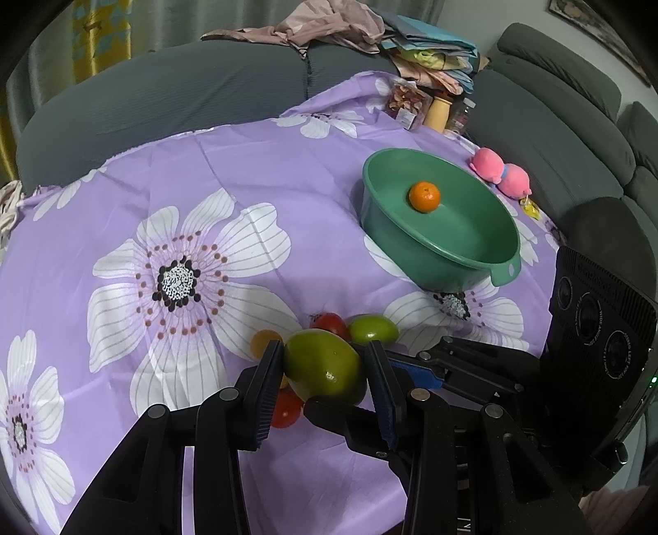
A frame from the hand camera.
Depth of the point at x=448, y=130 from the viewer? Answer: ~63.8 centimetres
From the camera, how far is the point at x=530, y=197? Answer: ~54.1 centimetres
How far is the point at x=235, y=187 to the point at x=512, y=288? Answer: ~41.4 centimetres
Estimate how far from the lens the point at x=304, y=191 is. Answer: ~28.7 centimetres
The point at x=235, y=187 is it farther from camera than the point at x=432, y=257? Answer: yes
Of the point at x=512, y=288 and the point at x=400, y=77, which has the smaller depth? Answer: the point at x=512, y=288
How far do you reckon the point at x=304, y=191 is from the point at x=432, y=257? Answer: ~16.6 centimetres
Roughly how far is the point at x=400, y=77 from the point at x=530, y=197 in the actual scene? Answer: ~50.2 centimetres
